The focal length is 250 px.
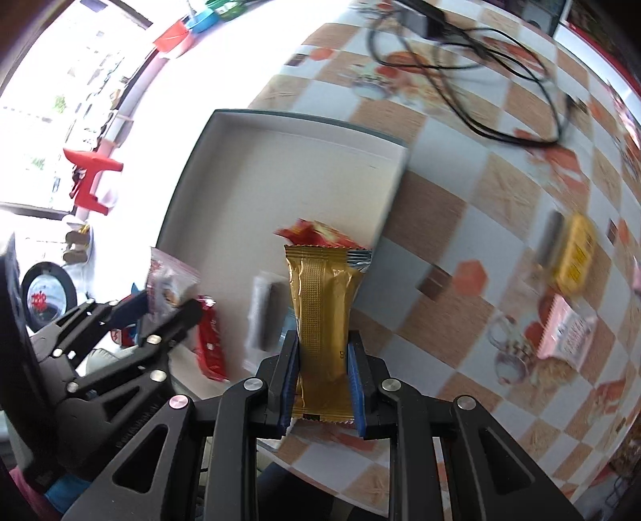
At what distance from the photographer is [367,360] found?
0.088 meters

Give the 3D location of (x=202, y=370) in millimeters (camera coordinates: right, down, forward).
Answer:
(-115, 100, 208)

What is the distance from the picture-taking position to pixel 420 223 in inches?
7.59

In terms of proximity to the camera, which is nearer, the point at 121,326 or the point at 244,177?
the point at 121,326

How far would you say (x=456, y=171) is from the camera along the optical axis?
183mm

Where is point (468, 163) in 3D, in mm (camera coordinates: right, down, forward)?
(137, -97, 180)

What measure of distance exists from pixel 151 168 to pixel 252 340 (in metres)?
1.299

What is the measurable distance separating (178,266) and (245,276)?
0.287 ft

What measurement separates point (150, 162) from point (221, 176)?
121.6 centimetres

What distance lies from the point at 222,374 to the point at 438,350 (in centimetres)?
20.6

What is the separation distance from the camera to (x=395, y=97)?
0.198 meters

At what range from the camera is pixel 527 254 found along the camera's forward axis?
0.534 feet

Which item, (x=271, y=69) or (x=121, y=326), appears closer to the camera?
(x=121, y=326)

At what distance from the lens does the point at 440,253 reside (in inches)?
7.38

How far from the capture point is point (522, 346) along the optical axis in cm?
16.1

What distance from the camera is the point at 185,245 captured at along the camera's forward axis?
0.244 m

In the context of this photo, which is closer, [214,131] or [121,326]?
[121,326]

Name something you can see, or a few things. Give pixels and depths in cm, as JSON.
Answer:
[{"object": "gold bar packet", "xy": [323, 317], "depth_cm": 10.1}]
